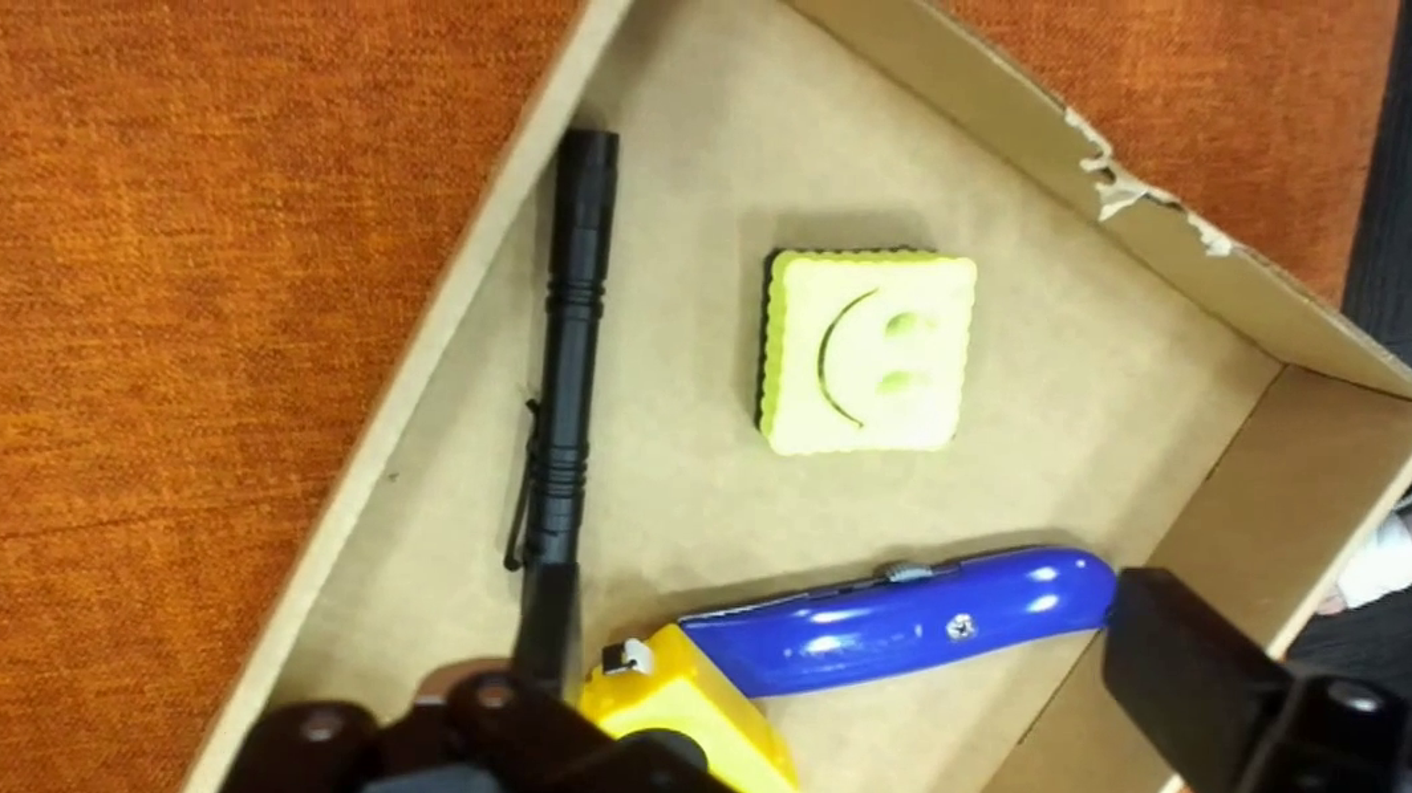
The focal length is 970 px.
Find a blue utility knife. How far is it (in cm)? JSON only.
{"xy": [891, 625], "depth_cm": 28.9}
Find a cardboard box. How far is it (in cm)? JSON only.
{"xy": [1197, 428], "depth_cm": 30.2}
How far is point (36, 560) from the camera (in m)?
0.273
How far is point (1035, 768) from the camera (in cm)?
31.6
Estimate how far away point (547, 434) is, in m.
0.261
